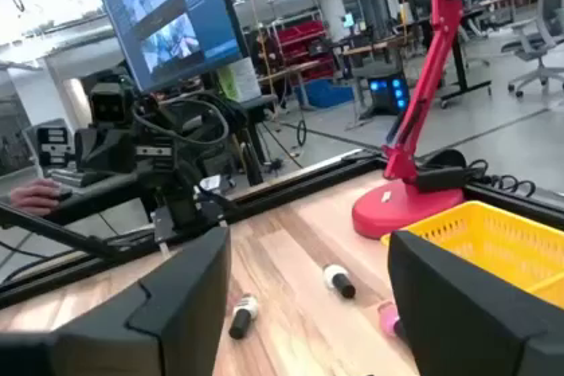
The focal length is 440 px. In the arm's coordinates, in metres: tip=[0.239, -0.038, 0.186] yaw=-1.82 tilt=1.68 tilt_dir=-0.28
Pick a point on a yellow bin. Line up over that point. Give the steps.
Yellow bin: pixel (547, 262)
Where the gripper would land: below the picture
Error right in the picture ≈ 0.181 m
Error up in the picture ≈ 0.242 m
Picture right, in the arm's axes = (cos(yaw), sin(yaw)) = (cos(-1.82), sin(-1.82)) = (-0.247, -0.969)
Picture up, in the arm's axes = (-sin(yaw), cos(yaw)) = (0.969, -0.247)
Move = error right × picture right + error up × picture up = 0.181 × (-0.247, -0.969) + 0.242 × (0.969, -0.247) = (0.190, -0.235) m
Target = tip + move = (0.239, -0.038) + (0.190, -0.235) = (0.429, -0.273) m
Length of the move = √(0.190² + (-0.235)²) = 0.302 m
Lined up before the move (within 0.02 m)? 0.302 ≥ 0.02, so no
